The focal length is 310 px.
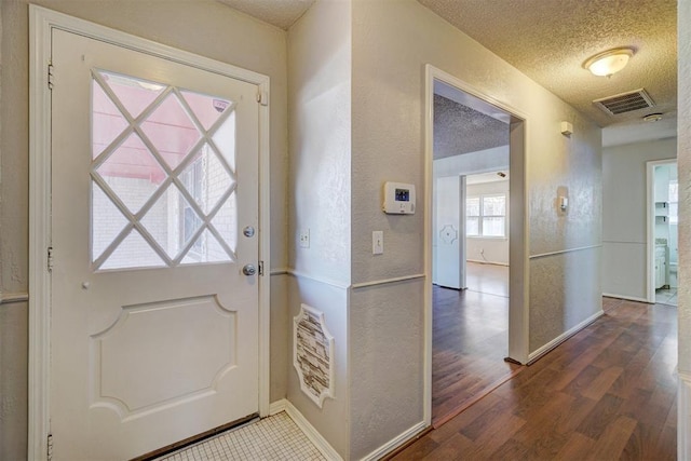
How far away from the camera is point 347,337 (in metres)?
1.51

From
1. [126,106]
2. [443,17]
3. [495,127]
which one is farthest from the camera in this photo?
[495,127]

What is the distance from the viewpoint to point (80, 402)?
143 centimetres

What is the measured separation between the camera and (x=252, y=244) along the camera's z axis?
1.86 m

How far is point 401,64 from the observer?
65.5 inches

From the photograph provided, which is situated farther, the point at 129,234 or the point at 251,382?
the point at 251,382

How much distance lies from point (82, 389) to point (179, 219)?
886 millimetres

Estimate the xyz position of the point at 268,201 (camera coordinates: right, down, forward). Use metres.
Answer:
(-0.47, -0.18, 1.91)

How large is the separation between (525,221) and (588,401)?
1.35 meters

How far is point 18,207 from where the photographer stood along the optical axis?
129 centimetres

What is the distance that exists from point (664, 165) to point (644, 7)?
4.14 m

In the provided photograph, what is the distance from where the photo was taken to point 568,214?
127 inches

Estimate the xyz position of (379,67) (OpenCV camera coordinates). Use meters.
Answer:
(0.17, -0.83, 1.57)

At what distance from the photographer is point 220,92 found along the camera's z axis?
1744 mm

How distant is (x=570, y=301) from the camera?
3301 mm

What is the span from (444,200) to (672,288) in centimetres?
419

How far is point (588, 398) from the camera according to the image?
7.13 feet

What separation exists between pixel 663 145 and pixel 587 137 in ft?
6.41

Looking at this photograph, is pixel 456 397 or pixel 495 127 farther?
pixel 495 127

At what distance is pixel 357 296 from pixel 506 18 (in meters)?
1.89

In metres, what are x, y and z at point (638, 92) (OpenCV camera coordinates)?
(2.76, -1.30, 2.92)

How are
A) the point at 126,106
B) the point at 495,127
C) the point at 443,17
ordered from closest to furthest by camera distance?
1. the point at 126,106
2. the point at 443,17
3. the point at 495,127

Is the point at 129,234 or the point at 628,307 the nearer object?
the point at 129,234
